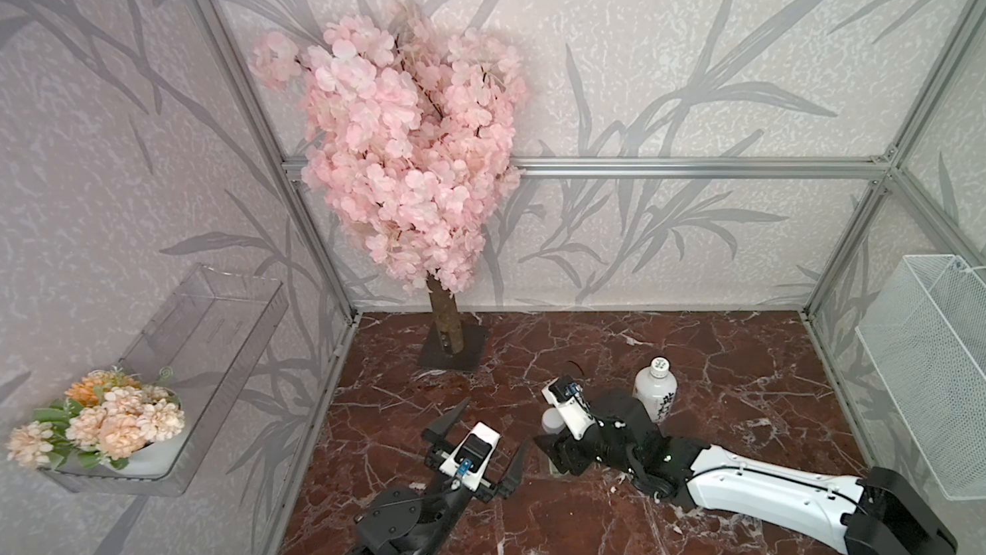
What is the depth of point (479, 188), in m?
0.751
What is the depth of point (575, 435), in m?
0.719
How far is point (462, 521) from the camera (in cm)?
89.1
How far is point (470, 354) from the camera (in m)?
1.143
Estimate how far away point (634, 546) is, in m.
0.865
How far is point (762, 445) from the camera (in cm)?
99.3
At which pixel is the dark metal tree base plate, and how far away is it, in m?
(434, 355), 1.135 m
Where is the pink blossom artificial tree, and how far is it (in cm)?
(431, 183), 65.0 cm
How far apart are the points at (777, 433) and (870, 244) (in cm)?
46.4
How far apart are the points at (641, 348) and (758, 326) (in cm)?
29.9
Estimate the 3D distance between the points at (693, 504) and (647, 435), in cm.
10.0
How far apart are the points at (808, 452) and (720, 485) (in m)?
0.536
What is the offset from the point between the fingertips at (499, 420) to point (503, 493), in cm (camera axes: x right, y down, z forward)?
0.8, 9.3, -3.0
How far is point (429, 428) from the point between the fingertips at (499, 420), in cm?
10.3
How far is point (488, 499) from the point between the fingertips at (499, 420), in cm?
10.9
